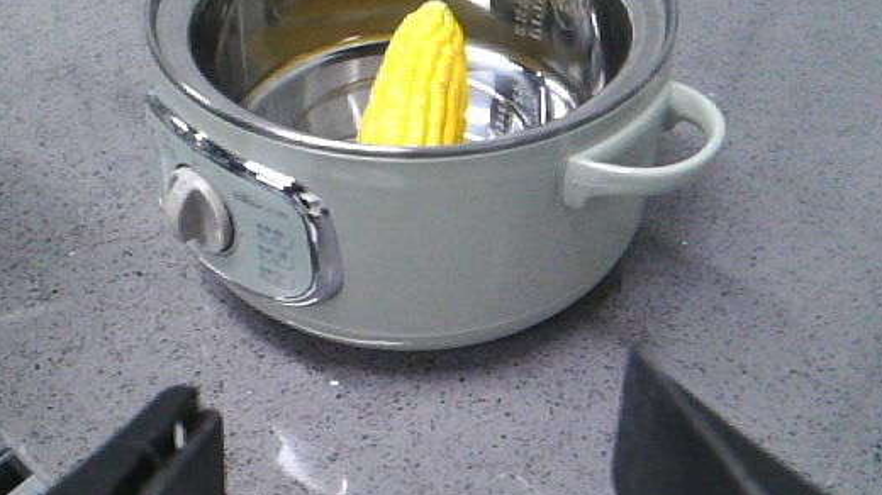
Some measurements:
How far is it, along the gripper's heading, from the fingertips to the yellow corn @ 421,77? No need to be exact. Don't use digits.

thirty centimetres

